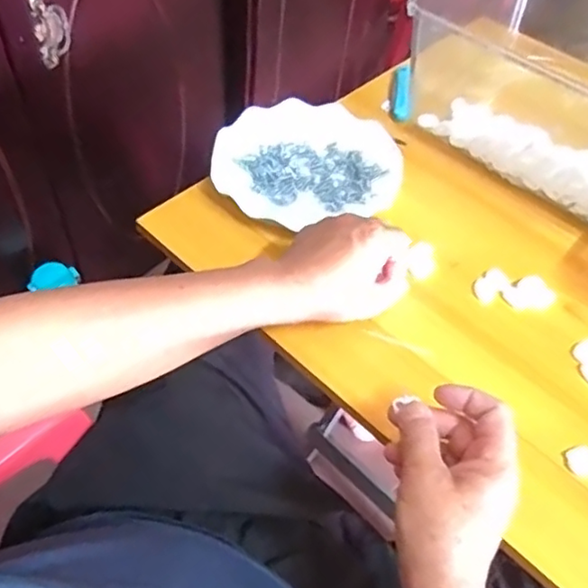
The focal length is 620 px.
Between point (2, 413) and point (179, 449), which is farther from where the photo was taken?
point (179, 449)

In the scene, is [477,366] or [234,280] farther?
[477,366]

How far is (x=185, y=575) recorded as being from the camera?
0.342 metres

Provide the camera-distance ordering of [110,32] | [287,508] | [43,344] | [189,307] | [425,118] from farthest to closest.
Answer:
1. [110,32]
2. [425,118]
3. [287,508]
4. [189,307]
5. [43,344]

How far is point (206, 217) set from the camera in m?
0.617

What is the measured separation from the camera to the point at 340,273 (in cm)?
46.5

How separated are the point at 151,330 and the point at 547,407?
0.315 meters

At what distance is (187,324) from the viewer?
1.351ft

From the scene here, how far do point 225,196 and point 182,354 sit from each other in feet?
0.649

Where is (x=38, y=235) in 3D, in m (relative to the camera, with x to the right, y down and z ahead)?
(-0.361, -0.082, 0.862)

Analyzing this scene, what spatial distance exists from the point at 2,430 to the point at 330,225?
274 mm

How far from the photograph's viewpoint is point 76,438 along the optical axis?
1.621 ft

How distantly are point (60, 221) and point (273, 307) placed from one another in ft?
1.781

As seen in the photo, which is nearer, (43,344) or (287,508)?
(43,344)

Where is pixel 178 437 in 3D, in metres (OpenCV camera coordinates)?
(-0.094, 0.116, 0.495)

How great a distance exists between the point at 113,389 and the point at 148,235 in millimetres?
222

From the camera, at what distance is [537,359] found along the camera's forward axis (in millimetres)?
520

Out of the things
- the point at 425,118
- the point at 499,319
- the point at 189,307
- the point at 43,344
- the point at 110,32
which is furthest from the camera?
the point at 110,32

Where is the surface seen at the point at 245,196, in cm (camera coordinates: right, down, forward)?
(-4.6, -9.4, 58.7)

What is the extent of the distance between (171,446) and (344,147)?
35.7 centimetres

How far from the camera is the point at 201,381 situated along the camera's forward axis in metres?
0.524

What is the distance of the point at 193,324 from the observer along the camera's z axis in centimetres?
41.3

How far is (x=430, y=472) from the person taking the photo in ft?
1.208
